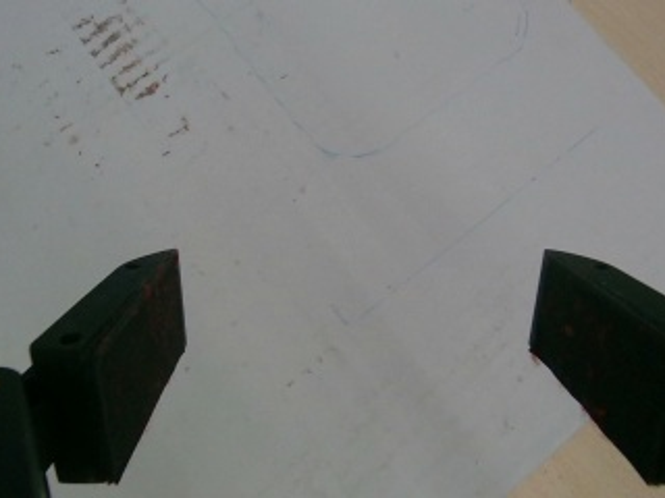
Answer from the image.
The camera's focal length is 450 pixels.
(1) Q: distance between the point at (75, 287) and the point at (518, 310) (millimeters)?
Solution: 258
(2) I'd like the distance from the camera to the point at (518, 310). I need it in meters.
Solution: 0.269
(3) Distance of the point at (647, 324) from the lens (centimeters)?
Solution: 7.1
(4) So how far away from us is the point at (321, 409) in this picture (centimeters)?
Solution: 25.0
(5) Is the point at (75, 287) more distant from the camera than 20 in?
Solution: No.
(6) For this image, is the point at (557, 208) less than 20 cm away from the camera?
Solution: No.
